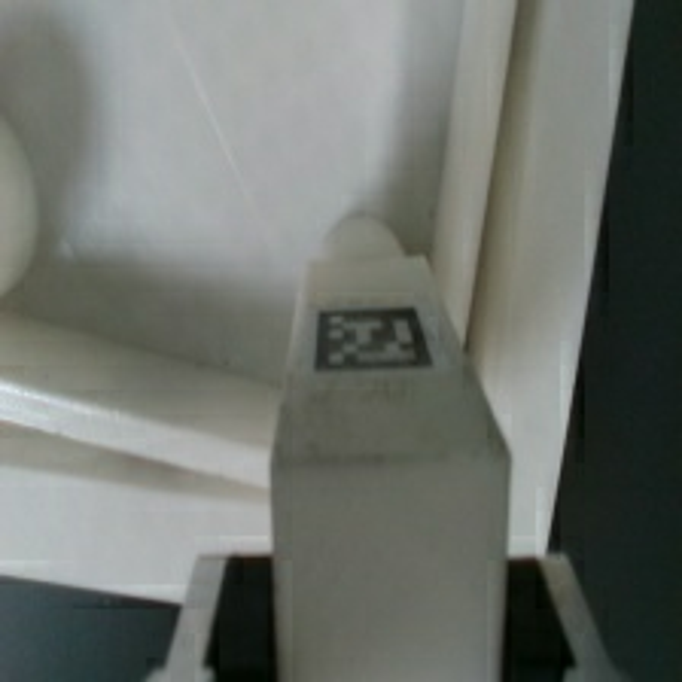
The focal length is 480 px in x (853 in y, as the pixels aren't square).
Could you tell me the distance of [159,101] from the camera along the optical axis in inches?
5.36

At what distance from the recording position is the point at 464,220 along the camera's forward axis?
0.387 feet

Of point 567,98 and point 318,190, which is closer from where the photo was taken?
point 567,98

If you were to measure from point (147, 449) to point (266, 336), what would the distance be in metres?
0.04

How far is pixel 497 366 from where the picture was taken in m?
0.12

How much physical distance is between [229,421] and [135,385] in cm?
2.8

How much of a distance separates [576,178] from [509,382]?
32 millimetres

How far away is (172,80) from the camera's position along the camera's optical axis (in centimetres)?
13.5

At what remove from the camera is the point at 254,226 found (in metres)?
0.14

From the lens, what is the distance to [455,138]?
0.425ft

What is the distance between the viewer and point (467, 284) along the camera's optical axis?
0.12 m

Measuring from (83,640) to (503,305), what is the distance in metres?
0.15

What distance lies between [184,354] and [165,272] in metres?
0.01

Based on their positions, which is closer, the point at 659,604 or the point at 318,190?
the point at 318,190

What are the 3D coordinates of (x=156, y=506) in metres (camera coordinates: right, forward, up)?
(-0.051, 0.131, -0.026)

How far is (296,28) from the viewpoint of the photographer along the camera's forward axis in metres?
0.13

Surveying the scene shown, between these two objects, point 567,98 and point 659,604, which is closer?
point 567,98

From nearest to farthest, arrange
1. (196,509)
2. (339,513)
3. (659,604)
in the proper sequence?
1. (339,513)
2. (196,509)
3. (659,604)

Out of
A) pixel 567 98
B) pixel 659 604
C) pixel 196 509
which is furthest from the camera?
pixel 659 604

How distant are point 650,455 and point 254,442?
0.423 feet

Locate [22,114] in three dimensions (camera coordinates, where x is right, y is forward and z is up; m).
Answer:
(-0.092, 0.136, 0.035)

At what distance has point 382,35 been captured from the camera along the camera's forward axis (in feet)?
0.44

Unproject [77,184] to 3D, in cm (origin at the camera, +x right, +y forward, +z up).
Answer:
(-7.8, 14.0, 2.5)
